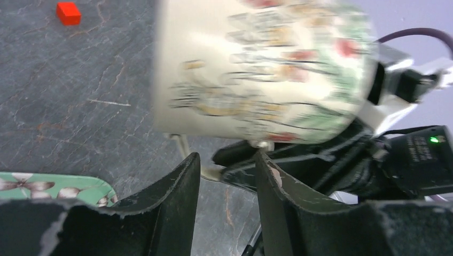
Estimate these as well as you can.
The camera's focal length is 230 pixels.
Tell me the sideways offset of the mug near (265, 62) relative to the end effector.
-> right 15 millimetres
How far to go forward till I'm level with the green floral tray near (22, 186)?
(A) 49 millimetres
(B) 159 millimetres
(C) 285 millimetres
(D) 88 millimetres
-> A
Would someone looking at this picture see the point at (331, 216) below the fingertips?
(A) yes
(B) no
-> A
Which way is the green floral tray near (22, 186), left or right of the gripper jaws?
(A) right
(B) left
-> B
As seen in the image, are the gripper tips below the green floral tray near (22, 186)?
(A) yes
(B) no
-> B
